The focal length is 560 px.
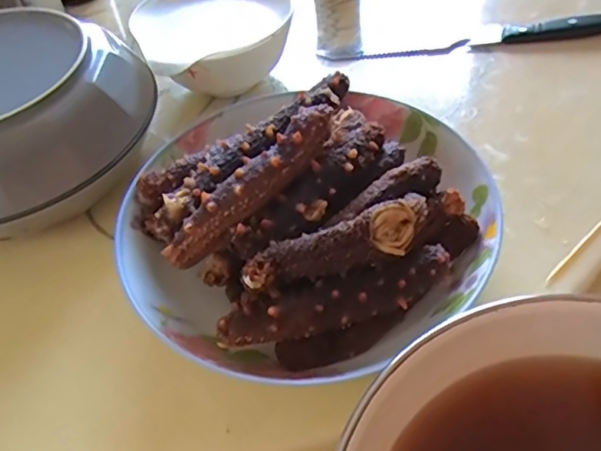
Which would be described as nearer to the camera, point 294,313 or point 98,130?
point 294,313

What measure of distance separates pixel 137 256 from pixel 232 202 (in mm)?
67

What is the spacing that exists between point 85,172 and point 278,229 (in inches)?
5.33

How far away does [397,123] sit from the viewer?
34.2 cm

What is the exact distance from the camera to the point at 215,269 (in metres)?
0.276

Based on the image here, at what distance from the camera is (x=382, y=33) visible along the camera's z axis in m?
0.643

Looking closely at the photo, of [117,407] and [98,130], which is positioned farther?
[98,130]

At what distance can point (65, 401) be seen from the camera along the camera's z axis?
28.0 cm

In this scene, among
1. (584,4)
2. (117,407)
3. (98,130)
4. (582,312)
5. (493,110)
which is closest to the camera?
(582,312)

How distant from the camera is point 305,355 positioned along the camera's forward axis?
0.253 m

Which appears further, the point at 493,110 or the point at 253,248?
the point at 493,110

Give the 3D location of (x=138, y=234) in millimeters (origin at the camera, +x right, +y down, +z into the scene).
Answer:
(-87, 5, 301)

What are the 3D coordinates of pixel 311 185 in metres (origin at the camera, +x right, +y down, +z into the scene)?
(0.005, -0.019, 0.268)

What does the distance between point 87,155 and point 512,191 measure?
0.252m

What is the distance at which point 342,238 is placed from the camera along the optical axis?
24.7 centimetres

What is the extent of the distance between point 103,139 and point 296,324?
0.171m

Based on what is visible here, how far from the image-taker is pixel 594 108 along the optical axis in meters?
0.373

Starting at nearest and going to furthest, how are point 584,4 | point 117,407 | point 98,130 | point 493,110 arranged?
point 117,407 < point 98,130 < point 493,110 < point 584,4

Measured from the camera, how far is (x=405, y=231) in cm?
25.7

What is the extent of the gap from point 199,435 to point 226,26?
0.261 metres

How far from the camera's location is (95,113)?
1.064 feet

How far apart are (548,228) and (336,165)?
0.134 metres

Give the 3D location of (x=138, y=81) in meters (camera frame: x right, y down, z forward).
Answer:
(-0.103, -0.091, 0.355)
